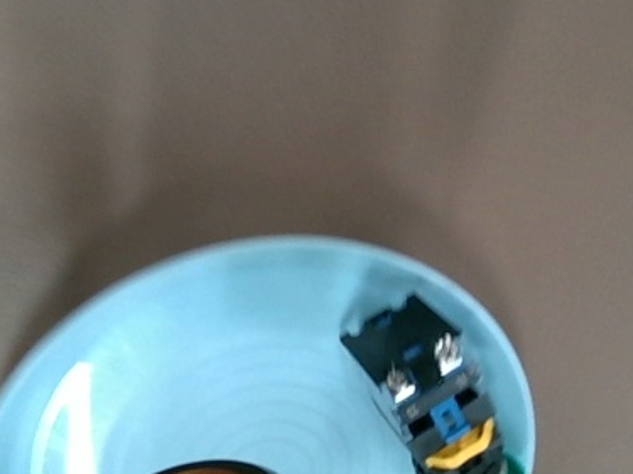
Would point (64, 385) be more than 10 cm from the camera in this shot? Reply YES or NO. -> YES
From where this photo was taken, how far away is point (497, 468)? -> 20.7 cm
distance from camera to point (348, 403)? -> 22.1 cm
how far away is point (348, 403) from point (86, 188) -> 11.0 cm
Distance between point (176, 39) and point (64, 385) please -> 10.5 cm
